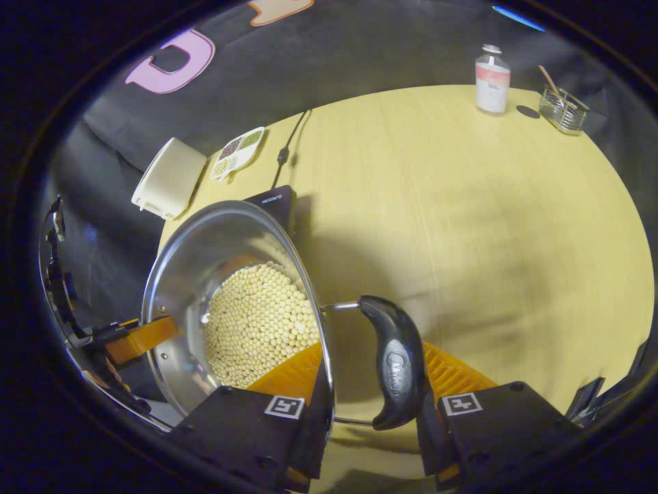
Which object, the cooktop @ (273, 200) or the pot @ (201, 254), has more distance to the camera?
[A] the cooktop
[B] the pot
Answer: [A] the cooktop
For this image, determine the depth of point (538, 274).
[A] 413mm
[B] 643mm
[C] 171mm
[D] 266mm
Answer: [C] 171mm
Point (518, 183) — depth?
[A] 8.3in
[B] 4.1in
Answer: [A] 8.3in
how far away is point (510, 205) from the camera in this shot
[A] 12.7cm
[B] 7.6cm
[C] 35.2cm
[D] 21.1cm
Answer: [D] 21.1cm
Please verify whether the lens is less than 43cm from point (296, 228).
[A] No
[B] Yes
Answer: [B] Yes
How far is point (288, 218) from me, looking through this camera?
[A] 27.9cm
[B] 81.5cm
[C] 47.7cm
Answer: [A] 27.9cm
